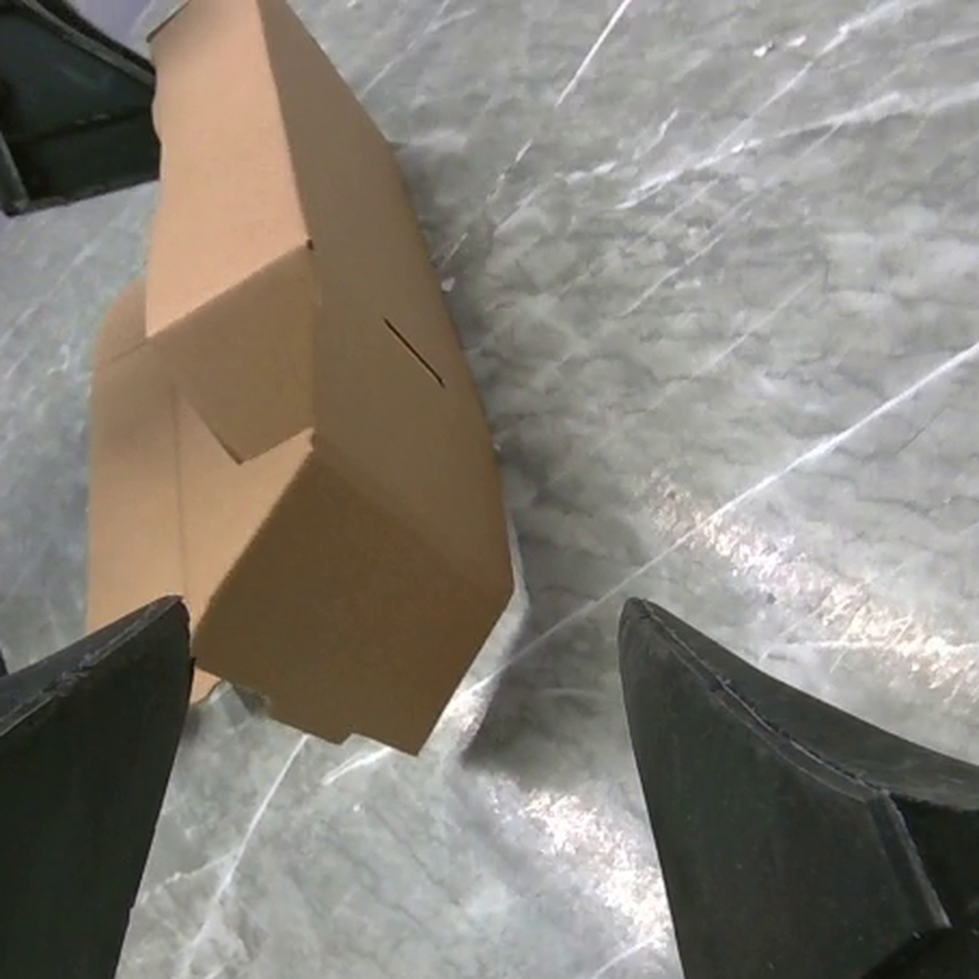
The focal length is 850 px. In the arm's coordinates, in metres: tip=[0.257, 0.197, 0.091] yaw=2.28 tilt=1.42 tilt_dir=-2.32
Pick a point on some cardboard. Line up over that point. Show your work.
Cardboard: pixel (294, 473)
Where the gripper would land: (615, 718)
Gap right in the picture ≈ -0.016 m
Gap up in the picture ≈ 0.030 m
Picture right, in the arm's axes = (cos(yaw), sin(yaw)) = (cos(2.28), sin(2.28)) = (-0.651, 0.759)
Picture up, in the arm's axes = (-sin(yaw), cos(yaw)) = (-0.759, -0.651)
Move = gap right * picture right + gap up * picture up = -0.016 * (-0.651, 0.759) + 0.030 * (-0.759, -0.651) = (-0.012, -0.032) m
Target = tip + move = (0.257, 0.197) + (-0.012, -0.032) = (0.245, 0.165) m
Length of the move = sqrt((-0.012)^2 + (-0.032)^2) = 0.034 m
Lined up already (within 0.02 m)? 0.034 >= 0.02, so no
